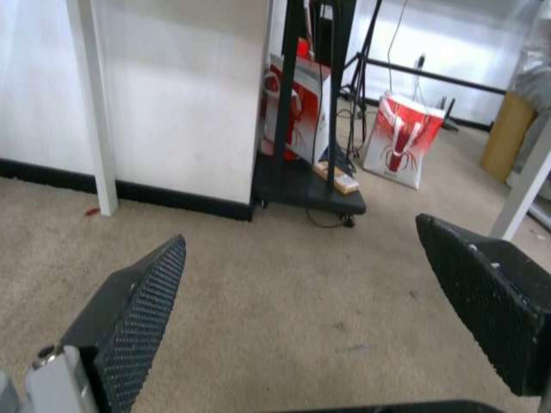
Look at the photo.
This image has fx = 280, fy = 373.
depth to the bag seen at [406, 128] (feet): 4
